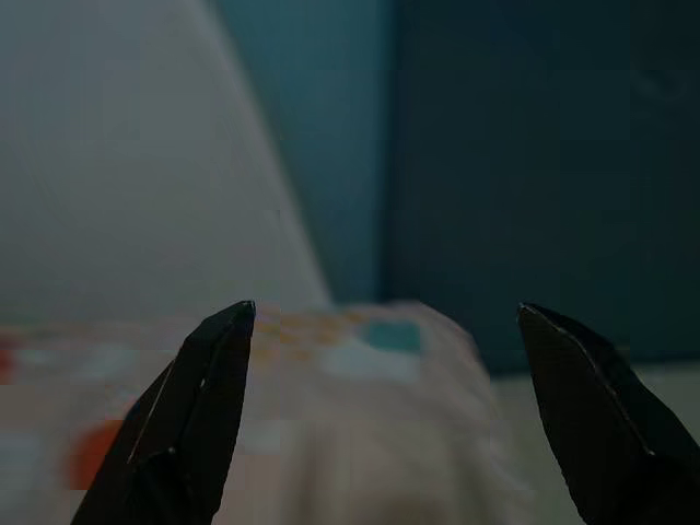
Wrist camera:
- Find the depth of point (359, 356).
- 12.6 inches
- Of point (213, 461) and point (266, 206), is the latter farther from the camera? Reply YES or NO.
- YES
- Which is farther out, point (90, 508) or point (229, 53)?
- point (229, 53)
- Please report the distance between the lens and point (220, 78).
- 15.5 inches
